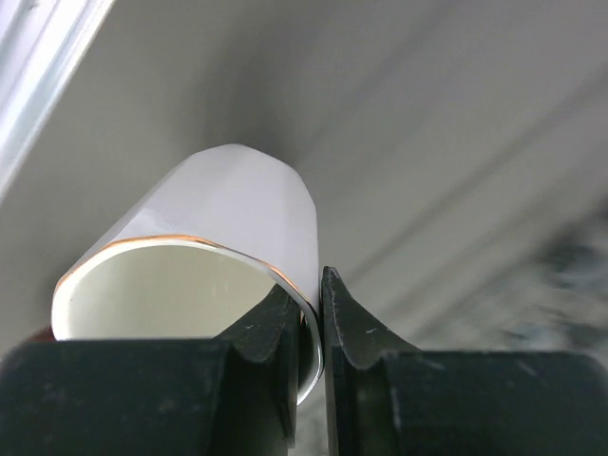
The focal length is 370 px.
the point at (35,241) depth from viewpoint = 25.5 centimetres
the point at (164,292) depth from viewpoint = 15.3 centimetres
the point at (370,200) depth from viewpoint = 23.7 centimetres
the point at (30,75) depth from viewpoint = 21.1 centimetres
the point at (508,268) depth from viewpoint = 26.1 centimetres
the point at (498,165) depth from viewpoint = 22.4 centimetres
